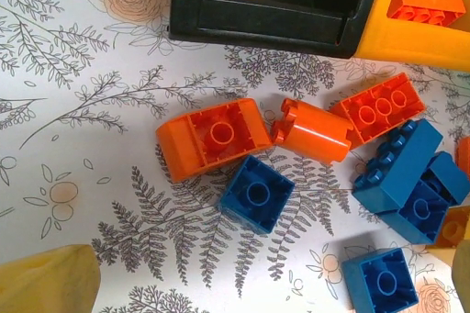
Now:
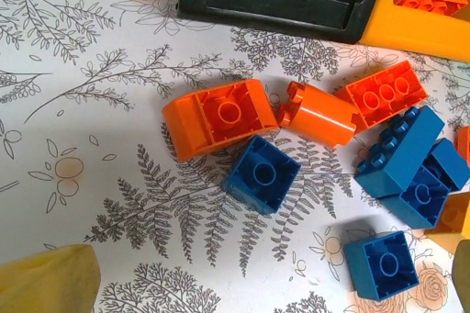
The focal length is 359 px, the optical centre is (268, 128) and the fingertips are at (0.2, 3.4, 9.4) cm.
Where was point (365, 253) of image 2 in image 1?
[362, 272]
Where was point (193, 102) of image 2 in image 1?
[185, 123]
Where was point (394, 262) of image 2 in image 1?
[392, 281]
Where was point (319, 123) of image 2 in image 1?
[314, 140]
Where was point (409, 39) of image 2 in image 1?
[406, 51]
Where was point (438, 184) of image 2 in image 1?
[437, 199]
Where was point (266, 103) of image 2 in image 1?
[260, 121]
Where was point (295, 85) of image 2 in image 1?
[288, 103]
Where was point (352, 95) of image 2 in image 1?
[348, 111]
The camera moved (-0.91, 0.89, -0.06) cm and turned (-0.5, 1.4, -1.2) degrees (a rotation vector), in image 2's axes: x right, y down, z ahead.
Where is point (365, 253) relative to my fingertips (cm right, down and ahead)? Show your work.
In image 1: (362, 272)
Lens distortion: small
Corrected for the turn = (362, 272) rotated by (0.5, -1.4, 1.2) degrees = (349, 269)
Parallax in x = 349 - 365 = -16 px
Pixels from centre = 349 - 268 = 81 px
Depth = (focal length * move right - pixels from centre * move ahead) / parallax = (359 * (-0.91) - 81 * (-0.06)) / (-16) = (-326.69 - (-4.86)) / (-16) = -321.83 / (-16) = 20.1 cm
Right of the camera = (x - centre x) * depth / focal length = (365 - 268) * 20.1 / 359 = 5.4 cm
Down from the camera = (y - centre y) * depth / focal length = (253 - 128) * 20.1 / 359 = 7.0 cm
From the fingertips = (right, down, depth) - fingertips = (5.4, 7.0, 20.1) - (0.2, 3.4, 9.4) = (5.2, 3.6, 10.7) cm
Would the fingertips close on that exact spot? no
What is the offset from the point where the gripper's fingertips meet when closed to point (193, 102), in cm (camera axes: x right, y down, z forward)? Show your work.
In image 1: (185, 123)
Lens distortion: small
Corrected for the turn = (185, 123) rotated by (0.5, -1.4, 1.2) degrees = (176, 118)
Parallax in x = 176 - 193 = -17 px
Pixels from centre = 176 - 268 = -92 px
Depth = (focal length * move right - pixels from centre * move ahead) / parallax = (359 * (-0.91) - (-92) * (-0.06)) / (-17) = (-326.69 - 5.52) / (-17) = -332.21 / (-17) = 19.5 cm
Right of the camera = (x - centre x) * depth / focal length = (193 - 268) * 19.5 / 359 = -4.1 cm
Down from the camera = (y - centre y) * depth / focal length = (102 - 128) * 19.5 / 359 = -1.4 cm
From the fingertips = (right, down, depth) - fingertips = (-4.1, -1.4, 19.5) - (0.2, 3.4, 9.4) = (-4.3, -4.8, 10.1) cm
Would the fingertips close on that exact spot? no
